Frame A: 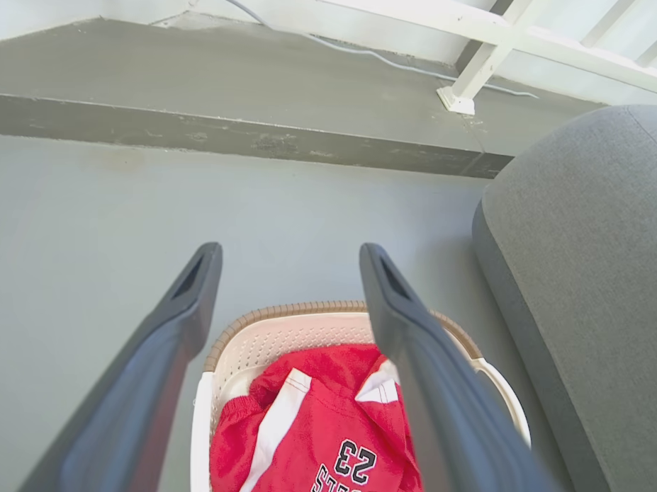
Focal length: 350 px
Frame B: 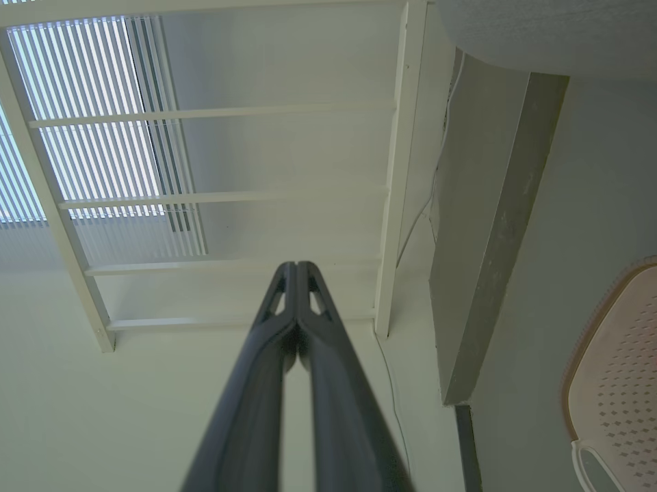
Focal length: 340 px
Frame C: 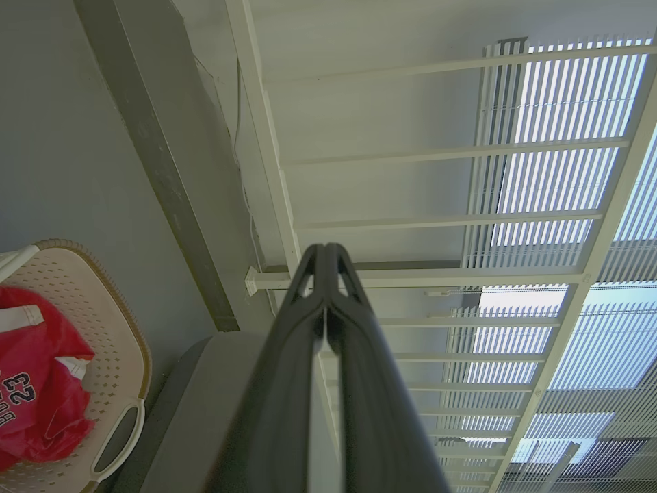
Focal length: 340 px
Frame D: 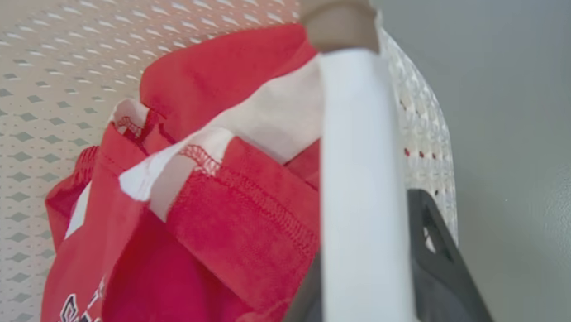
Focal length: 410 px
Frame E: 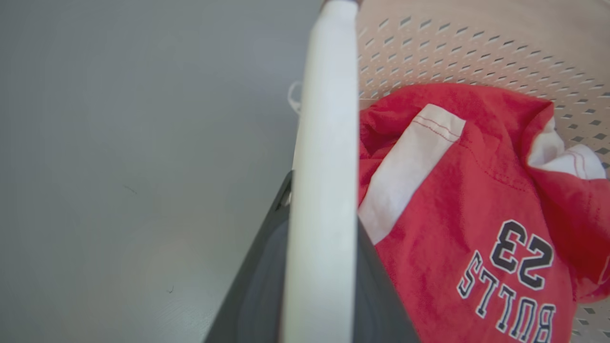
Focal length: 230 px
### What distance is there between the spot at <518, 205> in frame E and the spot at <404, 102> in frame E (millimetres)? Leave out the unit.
91

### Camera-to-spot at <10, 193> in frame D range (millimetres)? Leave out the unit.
271

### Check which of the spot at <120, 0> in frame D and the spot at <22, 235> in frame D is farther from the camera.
spot at <22, 235> in frame D

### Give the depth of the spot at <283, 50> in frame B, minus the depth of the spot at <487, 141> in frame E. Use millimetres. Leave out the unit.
746

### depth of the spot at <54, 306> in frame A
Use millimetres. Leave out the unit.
371

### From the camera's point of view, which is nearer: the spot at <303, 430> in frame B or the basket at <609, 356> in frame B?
basket at <609, 356> in frame B

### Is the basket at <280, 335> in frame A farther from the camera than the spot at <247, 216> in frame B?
Nope.

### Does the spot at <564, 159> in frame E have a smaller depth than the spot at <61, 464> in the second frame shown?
Yep.

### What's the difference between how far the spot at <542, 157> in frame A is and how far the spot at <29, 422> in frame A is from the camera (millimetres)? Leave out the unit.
188

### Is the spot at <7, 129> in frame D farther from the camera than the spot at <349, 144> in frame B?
Nope.

